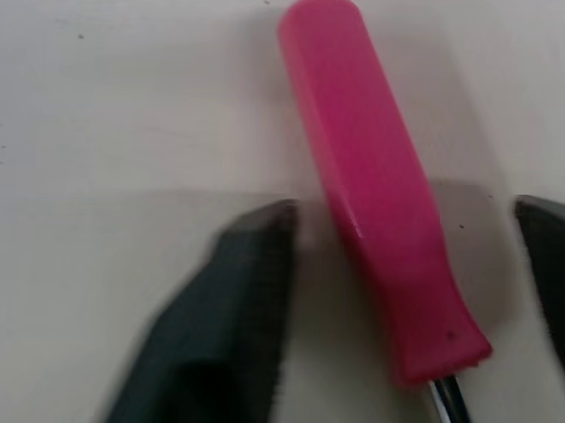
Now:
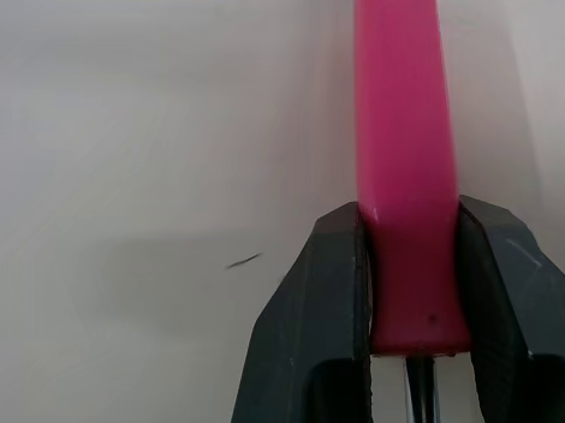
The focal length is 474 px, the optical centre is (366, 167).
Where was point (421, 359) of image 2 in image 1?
on the gripper
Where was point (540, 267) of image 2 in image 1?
on the gripper
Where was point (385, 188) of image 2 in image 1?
moved
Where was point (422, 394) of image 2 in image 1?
on the gripper
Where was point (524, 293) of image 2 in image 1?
on the gripper
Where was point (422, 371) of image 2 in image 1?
on the gripper
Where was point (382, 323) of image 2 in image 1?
on the gripper
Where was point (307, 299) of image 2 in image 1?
on the gripper
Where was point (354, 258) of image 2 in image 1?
on the gripper
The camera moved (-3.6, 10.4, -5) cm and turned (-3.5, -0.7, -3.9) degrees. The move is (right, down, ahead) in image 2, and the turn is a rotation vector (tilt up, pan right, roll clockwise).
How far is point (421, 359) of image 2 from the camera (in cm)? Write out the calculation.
Same point in image 1: it moves with the camera, so can't triangulate
Estimated depth ≈ 8.1 cm
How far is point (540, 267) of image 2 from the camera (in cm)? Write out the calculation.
Same point in image 1: it moves with the camera, so can't triangulate
Estimated depth ≈ 6.9 cm
